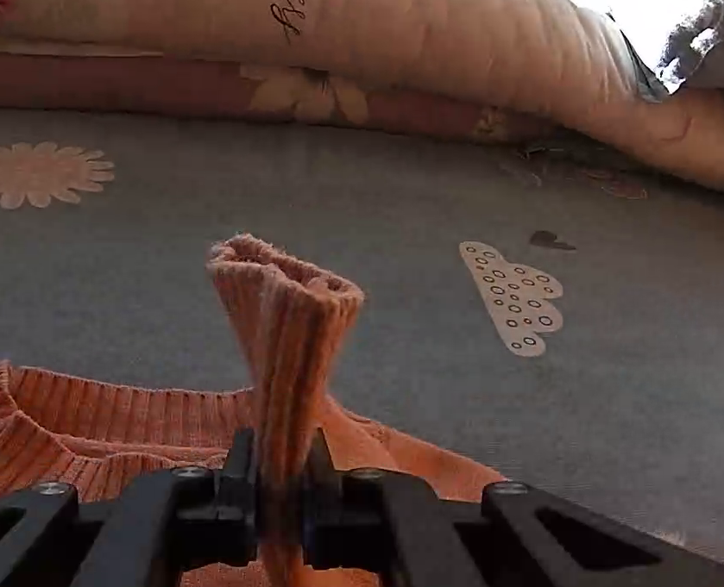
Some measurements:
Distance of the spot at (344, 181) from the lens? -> 21.9 inches
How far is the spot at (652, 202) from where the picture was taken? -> 25.7 inches
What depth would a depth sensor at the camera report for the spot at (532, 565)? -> 2.8 inches
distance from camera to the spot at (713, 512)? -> 10.9 inches
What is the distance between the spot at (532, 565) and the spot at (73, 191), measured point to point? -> 18.7 inches
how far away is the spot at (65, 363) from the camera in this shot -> 11.7 inches
